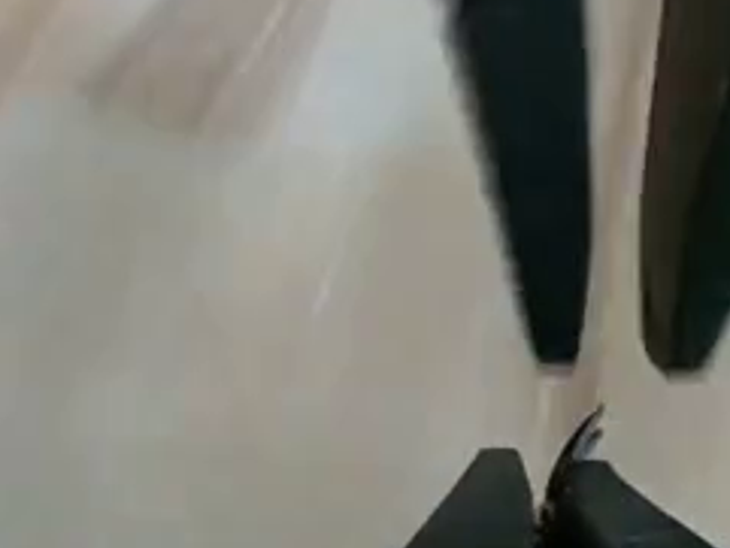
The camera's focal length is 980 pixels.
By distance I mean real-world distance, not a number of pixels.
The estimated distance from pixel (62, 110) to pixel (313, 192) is 4 cm.
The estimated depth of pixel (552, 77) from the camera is 8 cm.
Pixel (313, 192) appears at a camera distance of 16 cm.
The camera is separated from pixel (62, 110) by 16 cm.
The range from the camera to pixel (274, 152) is 16 cm.
